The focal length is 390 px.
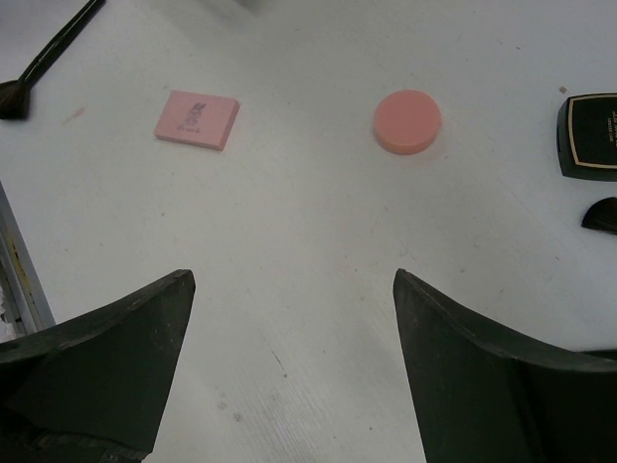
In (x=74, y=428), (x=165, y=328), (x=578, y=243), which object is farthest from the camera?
(x=578, y=243)

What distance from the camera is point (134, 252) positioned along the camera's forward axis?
355mm

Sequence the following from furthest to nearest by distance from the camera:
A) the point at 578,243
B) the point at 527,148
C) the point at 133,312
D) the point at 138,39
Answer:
the point at 138,39
the point at 527,148
the point at 578,243
the point at 133,312

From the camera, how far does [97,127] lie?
0.410 metres

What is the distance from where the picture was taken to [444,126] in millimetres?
337

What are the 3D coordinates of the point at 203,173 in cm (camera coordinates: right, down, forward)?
(-9.9, -5.5, 36.8)

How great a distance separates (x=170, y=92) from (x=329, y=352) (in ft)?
1.004

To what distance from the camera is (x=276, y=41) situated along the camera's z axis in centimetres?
40.1

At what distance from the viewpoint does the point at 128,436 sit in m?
0.097

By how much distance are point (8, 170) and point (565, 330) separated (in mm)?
542

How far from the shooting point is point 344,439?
0.906ft

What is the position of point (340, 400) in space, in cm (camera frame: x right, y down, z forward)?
(2.3, 12.5, 28.5)

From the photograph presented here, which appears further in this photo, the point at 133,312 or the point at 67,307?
the point at 67,307

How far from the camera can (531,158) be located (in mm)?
315

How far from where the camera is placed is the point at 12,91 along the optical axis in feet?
1.415

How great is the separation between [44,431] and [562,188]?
34.7 centimetres

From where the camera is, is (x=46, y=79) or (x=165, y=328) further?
(x=46, y=79)

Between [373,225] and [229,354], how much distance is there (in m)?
0.157

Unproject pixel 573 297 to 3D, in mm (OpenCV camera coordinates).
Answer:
(192, 48, 277)

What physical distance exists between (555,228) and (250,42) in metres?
0.336

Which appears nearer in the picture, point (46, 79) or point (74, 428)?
point (74, 428)

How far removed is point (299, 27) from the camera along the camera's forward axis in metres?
0.401

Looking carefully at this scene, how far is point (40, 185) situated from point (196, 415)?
28.8cm
